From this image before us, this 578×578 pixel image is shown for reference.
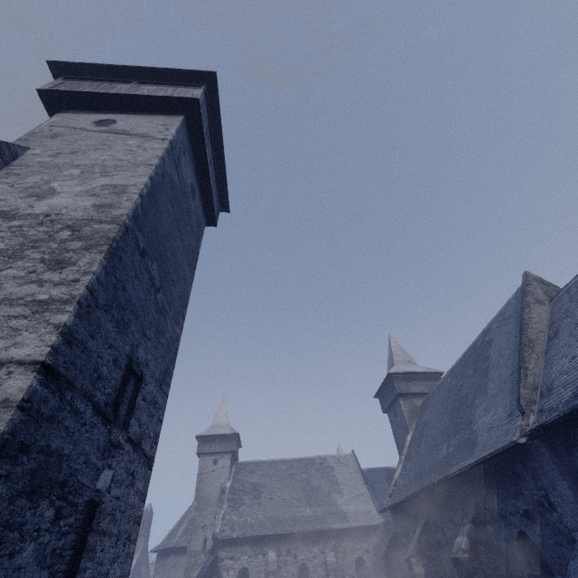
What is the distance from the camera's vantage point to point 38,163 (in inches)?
207

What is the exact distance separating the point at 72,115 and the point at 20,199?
4.14m

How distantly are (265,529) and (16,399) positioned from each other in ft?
88.5

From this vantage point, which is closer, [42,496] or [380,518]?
[42,496]

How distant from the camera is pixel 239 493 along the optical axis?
25969 mm

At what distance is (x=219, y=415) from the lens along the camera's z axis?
32.2 metres

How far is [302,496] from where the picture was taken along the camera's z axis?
25625mm

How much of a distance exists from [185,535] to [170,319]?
3220 cm

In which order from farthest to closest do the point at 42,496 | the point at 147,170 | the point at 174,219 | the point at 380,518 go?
the point at 380,518 → the point at 174,219 → the point at 147,170 → the point at 42,496

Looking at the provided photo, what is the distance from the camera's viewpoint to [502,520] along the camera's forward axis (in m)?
8.88

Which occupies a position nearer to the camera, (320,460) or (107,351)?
(107,351)

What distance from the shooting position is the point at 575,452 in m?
7.04

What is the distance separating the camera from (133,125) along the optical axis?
22.1 feet

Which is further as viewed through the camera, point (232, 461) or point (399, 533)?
point (232, 461)

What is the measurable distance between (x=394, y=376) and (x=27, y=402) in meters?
23.2

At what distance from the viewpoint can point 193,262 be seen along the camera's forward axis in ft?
26.3

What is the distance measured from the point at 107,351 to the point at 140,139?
483cm

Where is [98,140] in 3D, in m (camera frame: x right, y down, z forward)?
(-3.99, -3.12, 6.07)

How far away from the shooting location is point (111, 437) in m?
3.67

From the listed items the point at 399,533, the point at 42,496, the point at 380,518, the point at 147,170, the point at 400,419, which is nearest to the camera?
the point at 42,496

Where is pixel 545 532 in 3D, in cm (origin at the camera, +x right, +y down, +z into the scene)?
(664, 629, 747)

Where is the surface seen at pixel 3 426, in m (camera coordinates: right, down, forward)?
(-2.18, 1.05, 2.20)

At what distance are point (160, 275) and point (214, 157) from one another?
5.92m
